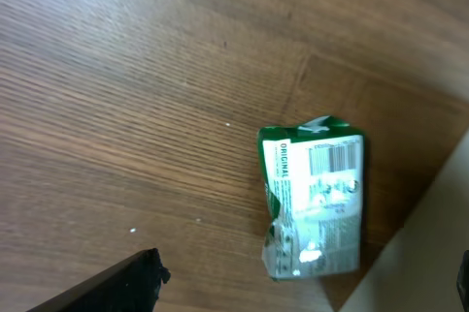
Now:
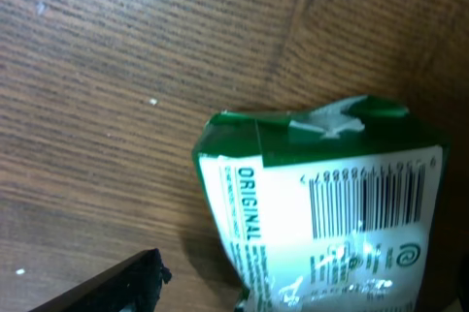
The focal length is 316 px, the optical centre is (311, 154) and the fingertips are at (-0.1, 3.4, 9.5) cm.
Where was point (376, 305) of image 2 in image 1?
[340, 215]
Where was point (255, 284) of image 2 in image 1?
[285, 201]
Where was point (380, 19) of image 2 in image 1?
[332, 86]
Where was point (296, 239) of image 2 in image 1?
[303, 175]
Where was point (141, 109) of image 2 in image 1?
[221, 128]
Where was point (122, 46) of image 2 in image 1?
[217, 99]
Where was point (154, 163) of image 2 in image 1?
[223, 157]
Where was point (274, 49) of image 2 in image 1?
[286, 99]
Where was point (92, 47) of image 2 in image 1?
[203, 100]
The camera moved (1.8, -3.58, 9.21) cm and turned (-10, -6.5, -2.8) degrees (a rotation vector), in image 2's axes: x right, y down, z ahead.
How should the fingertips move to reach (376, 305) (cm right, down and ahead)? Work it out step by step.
In image 1: (340, 215)
Lens distortion: small
Corrected for the turn = (340, 215) rotated by (10, 6.5, 2.8) degrees = (374, 162)
Disparity in y = 162 − 305 = -143 px
Pixels from centre = 162 − 154 = 8 px
Depth = (focal length × move down − pixels from centre × move ahead) ÷ disparity = (316 × (-3.58) − 8 × 9.21) ÷ (-143) = (-1131.28 − 73.68) ÷ (-143) = -1204.96 ÷ (-143) = 8.4 cm
Right of the camera = (x − centre x) × depth ÷ focal length = (376 − 311) × 8.4 ÷ 316 = 1.7 cm
Down from the camera = (y − centre y) × depth ÷ focal length = (305 − 154) × 8.4 ÷ 316 = 4.0 cm
Offset = (right, down, depth) − fingertips = (1.7, 4.0, 8.4) − (-0.1, 3.4, 9.5) = (1.8, 0.6, -1.1) cm
If I closed now, would that point be between the fingertips? yes
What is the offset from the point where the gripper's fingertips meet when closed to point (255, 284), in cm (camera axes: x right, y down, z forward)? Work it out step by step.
In image 1: (285, 201)
Lens distortion: small
Corrected for the turn = (285, 201) rotated by (10, 6.5, 2.8) degrees = (320, 145)
Disparity in y = 145 − 284 = -139 px
Pixels from centre = 145 − 154 = -9 px
Depth = (focal length × move down − pixels from centre × move ahead) ÷ disparity = (316 × (-3.58) − (-9) × 9.21) ÷ (-139) = (-1131.28 − (-82.89)) ÷ (-139) = -1048.39 ÷ (-139) = 7.5 cm
Right of the camera = (x − centre x) × depth ÷ focal length = (255 − 311) × 7.5 ÷ 316 = -1.3 cm
Down from the camera = (y − centre y) × depth ÷ focal length = (284 − 154) × 7.5 ÷ 316 = 3.1 cm
Offset = (right, down, depth) − fingertips = (-1.3, 3.1, 7.5) − (-0.1, 3.4, 9.5) = (-1.2, -0.3, -2.0) cm
If I closed now, would that point be between the fingertips? maybe
